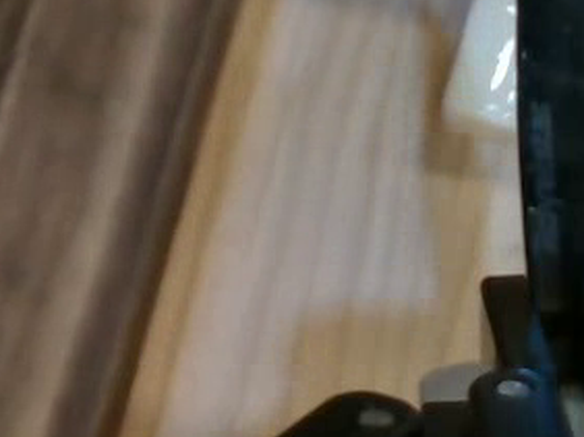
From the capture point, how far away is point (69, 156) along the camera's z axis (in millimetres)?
313

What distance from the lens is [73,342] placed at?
307 mm

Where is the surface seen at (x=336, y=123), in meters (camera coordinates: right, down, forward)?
(0.015, -0.031, 0.409)

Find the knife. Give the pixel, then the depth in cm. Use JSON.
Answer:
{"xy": [570, 50], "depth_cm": 16.3}

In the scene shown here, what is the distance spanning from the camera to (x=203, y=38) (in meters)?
0.31

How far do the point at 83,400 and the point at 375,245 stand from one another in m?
0.13

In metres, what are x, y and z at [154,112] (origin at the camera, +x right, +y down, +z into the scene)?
(-0.034, -0.026, 0.309)

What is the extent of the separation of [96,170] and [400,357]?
0.13 metres

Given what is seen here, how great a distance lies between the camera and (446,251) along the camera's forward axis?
394 millimetres

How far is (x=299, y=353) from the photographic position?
404 mm

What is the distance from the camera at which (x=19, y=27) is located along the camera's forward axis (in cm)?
32.2

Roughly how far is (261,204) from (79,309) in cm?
11.7

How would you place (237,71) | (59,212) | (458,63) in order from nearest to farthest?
(59,212), (458,63), (237,71)

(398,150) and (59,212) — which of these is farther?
(398,150)

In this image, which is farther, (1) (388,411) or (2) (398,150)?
(2) (398,150)

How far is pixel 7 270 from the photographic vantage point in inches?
12.38

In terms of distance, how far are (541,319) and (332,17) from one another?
0.828ft

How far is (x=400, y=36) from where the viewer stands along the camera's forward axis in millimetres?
406
